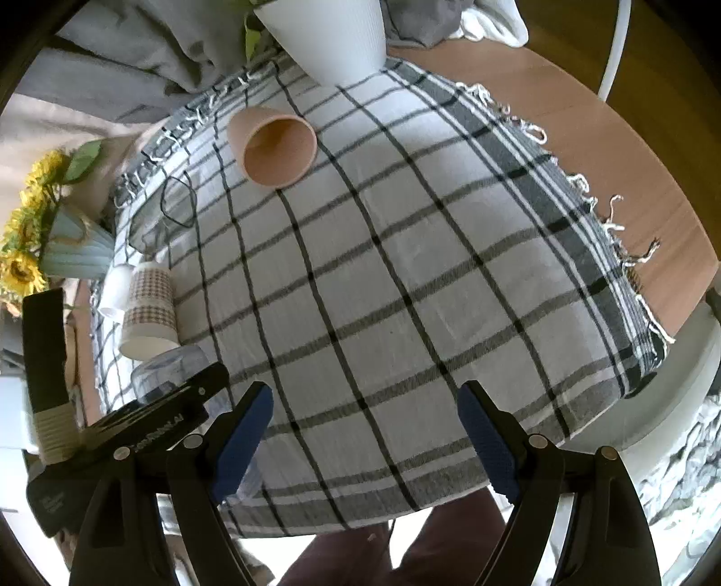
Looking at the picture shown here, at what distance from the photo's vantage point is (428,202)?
203 mm

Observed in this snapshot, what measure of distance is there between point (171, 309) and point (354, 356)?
20.5cm

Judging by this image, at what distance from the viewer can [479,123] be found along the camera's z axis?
202 millimetres

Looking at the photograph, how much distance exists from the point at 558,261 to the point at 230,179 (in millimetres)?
350

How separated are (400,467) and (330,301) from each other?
0.133 meters

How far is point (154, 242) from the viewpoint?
0.308m

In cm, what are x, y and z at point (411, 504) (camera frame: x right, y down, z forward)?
(3.4, 14.0, 16.2)

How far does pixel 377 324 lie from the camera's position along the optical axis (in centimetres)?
19.6

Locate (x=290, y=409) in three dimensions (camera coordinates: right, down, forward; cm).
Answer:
(-5.7, 7.8, 20.2)

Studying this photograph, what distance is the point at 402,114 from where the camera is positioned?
0.230 meters

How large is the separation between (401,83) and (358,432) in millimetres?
358

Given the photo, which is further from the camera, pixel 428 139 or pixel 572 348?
pixel 428 139

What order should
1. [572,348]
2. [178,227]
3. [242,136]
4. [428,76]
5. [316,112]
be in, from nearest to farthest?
[572,348]
[242,136]
[428,76]
[316,112]
[178,227]

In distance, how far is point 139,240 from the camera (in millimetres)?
260

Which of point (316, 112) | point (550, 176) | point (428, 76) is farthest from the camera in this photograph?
point (316, 112)

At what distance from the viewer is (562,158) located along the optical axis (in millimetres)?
181

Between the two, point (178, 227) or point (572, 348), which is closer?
point (572, 348)

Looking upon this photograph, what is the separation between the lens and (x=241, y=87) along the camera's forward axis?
0.322m

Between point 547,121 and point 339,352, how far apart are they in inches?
12.16

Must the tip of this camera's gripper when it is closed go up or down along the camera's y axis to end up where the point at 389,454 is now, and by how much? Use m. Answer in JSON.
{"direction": "down", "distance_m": 0.065}

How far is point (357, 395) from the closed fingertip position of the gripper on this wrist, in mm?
66

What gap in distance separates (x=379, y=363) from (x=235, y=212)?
0.220 meters

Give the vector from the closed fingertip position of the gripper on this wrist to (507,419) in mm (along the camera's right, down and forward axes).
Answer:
(47, 0, -50)

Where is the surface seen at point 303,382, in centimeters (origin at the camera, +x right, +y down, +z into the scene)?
(-4.7, 5.5, 20.4)

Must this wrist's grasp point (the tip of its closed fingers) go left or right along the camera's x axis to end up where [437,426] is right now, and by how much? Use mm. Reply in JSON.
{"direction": "right", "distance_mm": 48}

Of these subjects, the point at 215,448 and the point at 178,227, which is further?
the point at 178,227

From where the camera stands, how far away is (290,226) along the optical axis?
23.7 cm
